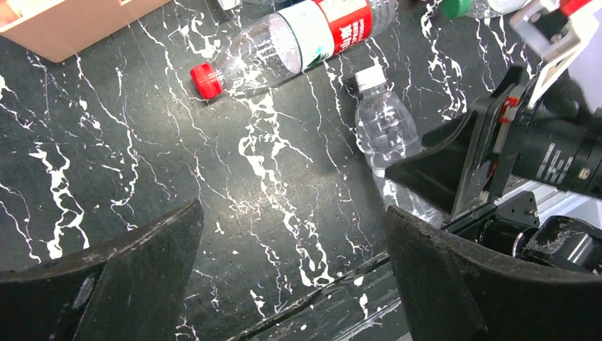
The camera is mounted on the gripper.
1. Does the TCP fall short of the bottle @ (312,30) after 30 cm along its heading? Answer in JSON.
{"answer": false}
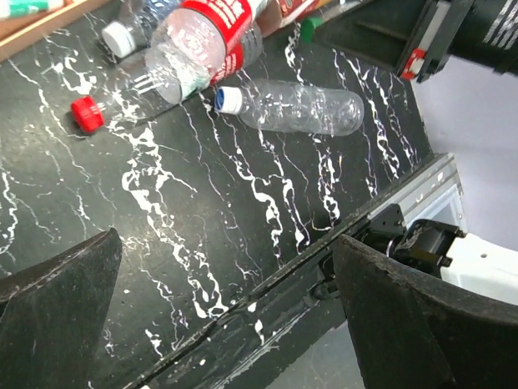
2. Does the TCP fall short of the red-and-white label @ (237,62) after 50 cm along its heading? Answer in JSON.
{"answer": false}
